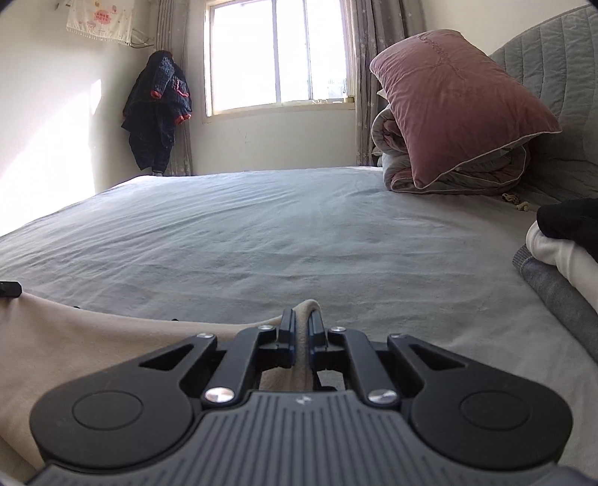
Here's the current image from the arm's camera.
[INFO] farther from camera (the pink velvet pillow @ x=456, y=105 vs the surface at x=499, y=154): the surface at x=499, y=154
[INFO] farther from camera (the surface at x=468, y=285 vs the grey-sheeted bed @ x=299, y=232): the grey-sheeted bed @ x=299, y=232
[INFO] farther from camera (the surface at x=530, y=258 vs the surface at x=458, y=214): the surface at x=458, y=214
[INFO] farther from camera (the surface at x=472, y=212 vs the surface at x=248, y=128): the surface at x=248, y=128
